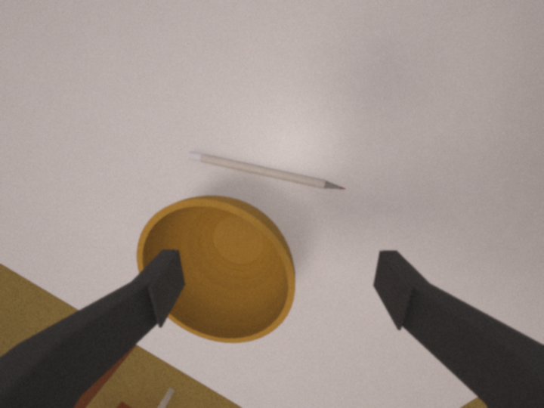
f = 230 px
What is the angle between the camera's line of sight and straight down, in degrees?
approx. 21 deg
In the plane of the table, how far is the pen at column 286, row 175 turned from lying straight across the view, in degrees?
approx. 10 deg
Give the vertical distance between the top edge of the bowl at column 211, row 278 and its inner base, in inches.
approx. 2.3 inches
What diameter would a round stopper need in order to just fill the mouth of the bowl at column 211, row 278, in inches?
approx. 4.4 inches
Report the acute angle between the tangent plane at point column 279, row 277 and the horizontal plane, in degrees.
approx. 62 deg
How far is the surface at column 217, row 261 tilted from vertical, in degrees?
approx. 45 deg
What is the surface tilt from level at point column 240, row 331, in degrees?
approx. 85 deg
